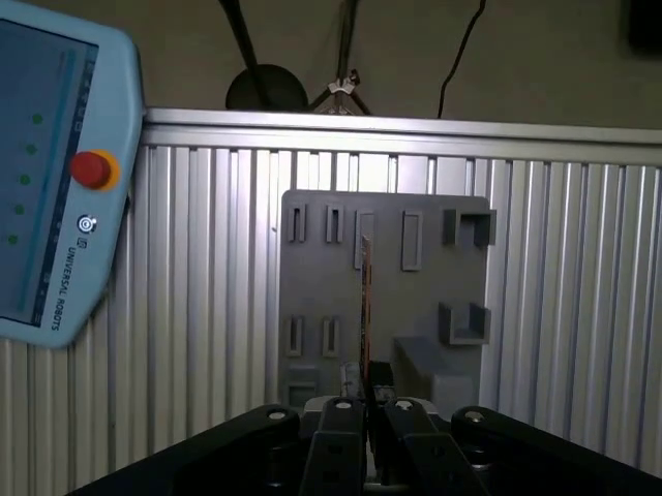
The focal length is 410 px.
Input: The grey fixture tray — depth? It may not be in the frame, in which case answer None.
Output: 41.0 centimeters
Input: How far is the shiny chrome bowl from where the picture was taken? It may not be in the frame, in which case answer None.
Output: None
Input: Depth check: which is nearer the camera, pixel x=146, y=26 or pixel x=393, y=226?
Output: pixel x=393, y=226
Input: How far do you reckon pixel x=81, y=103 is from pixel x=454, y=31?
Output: 117.2 centimeters
